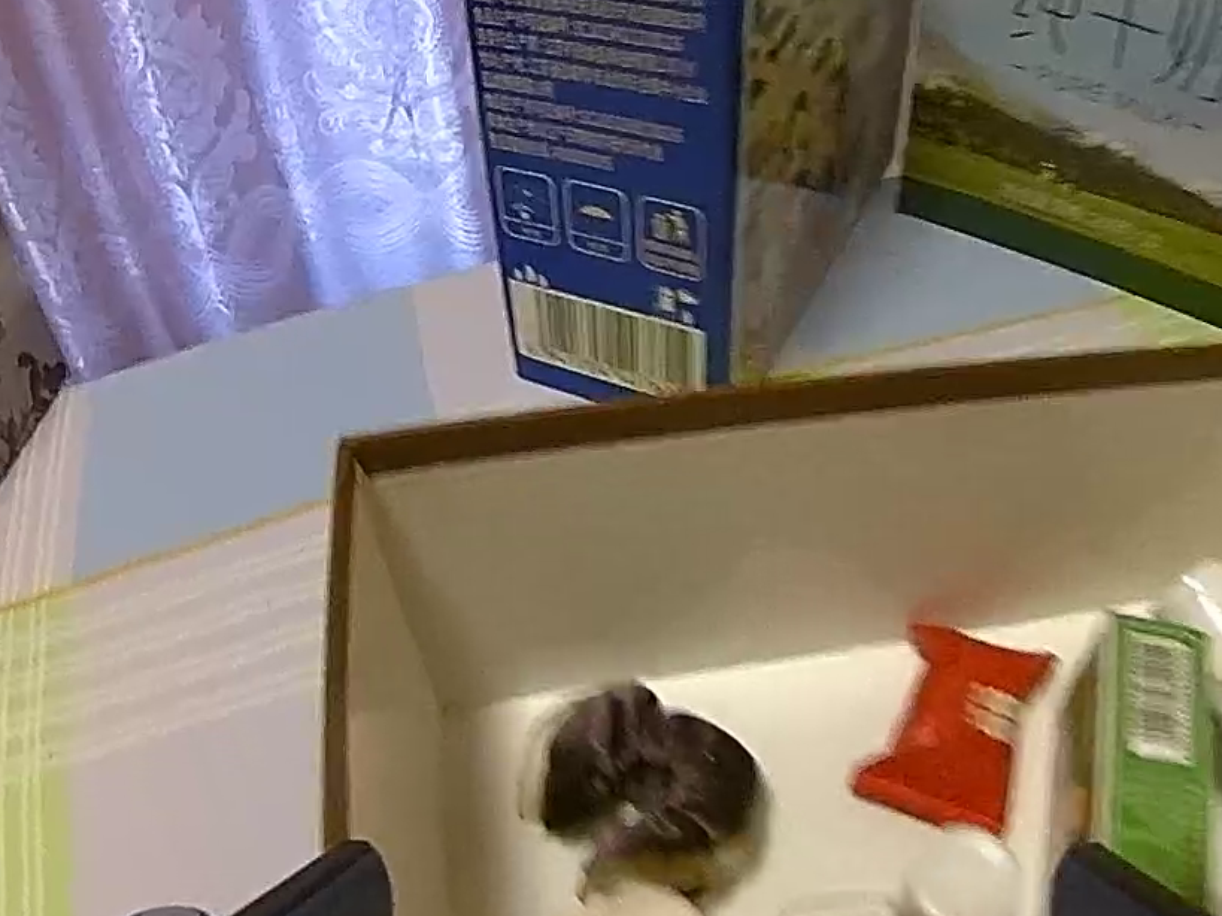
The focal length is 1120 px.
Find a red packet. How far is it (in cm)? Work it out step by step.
Location: (957, 742)
Edges: (923, 819), (981, 640)
Span in the image = sqrt((981 - 923)**2 + (819 - 640)**2) = 188 px
True span ~ 5.6 cm
Distance = focal length * true span / span in the image = 1120 * 5.6 / 188 = 33.4 cm
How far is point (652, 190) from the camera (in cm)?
33.1
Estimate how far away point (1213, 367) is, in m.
0.273
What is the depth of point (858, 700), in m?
0.338
